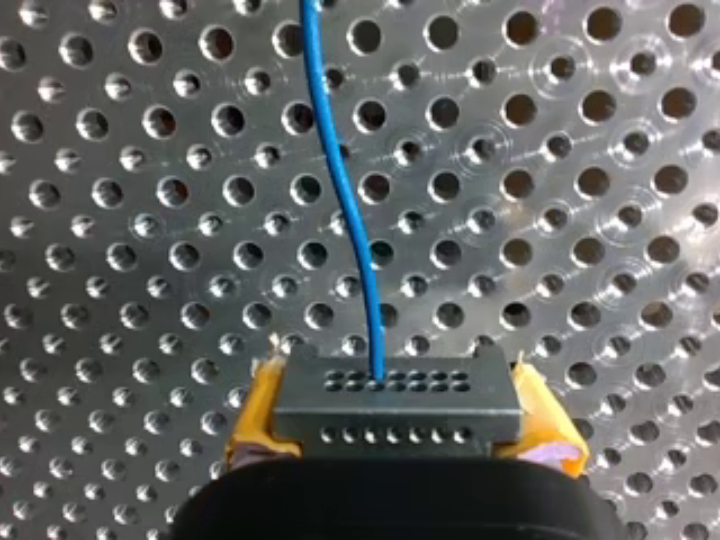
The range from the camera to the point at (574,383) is 208 mm.
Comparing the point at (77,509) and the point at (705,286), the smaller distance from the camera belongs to the point at (705,286).
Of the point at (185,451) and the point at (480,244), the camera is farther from the point at (185,451).
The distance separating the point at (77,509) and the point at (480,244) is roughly 182 mm.
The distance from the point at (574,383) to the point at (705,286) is 47 mm.
